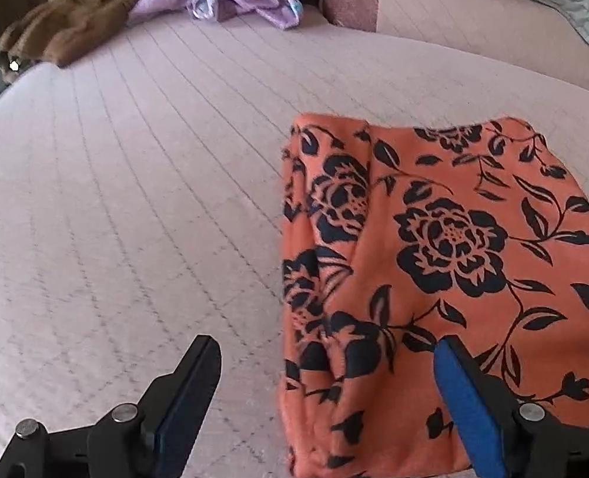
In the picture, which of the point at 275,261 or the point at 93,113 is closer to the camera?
the point at 275,261

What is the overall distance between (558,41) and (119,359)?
81.0 cm

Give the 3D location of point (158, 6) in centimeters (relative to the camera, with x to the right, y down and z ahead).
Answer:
(-23.6, -38.8, 48.3)

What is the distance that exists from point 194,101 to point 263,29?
226 millimetres

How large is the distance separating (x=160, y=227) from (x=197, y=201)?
0.036 metres

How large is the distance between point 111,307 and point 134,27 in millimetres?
538

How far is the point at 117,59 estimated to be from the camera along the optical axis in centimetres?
45.1

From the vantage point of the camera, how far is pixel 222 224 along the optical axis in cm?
25.6

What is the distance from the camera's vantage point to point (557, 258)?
182 millimetres

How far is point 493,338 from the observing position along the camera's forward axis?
0.495 ft

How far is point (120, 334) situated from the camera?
19.9 centimetres

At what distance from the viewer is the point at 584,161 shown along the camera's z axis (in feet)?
1.106

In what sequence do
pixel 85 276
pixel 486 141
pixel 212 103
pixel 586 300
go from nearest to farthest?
1. pixel 586 300
2. pixel 85 276
3. pixel 486 141
4. pixel 212 103

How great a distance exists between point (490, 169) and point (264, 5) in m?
0.437

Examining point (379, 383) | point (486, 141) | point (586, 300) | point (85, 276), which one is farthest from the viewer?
point (486, 141)

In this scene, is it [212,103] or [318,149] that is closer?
[318,149]

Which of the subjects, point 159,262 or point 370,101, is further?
point 370,101

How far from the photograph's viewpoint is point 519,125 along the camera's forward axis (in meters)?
0.267

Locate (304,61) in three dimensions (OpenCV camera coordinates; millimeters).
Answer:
(10, -229, 429)

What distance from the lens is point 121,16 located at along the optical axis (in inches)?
18.66

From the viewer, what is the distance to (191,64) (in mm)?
421

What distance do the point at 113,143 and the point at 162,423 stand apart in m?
0.322

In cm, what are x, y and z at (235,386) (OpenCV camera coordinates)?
(-3.3, 8.0, 18.5)
